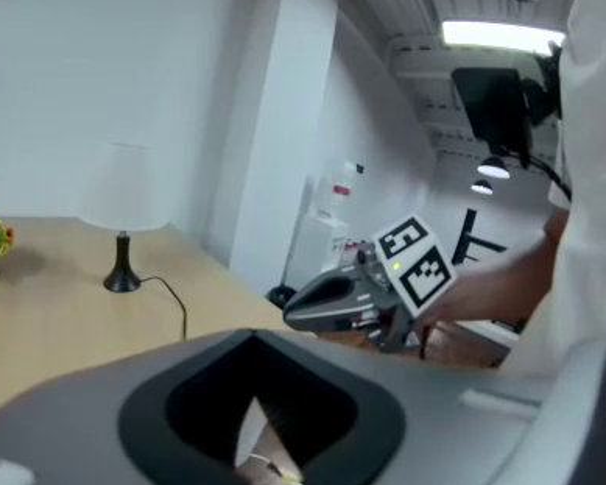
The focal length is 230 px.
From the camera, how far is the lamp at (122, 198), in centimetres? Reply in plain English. Roughly 35.6 cm.
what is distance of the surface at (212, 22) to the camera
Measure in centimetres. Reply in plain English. 84.6 cm, roughly.
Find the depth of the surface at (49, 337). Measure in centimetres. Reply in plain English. Roughly 25.3 cm from the viewpoint.
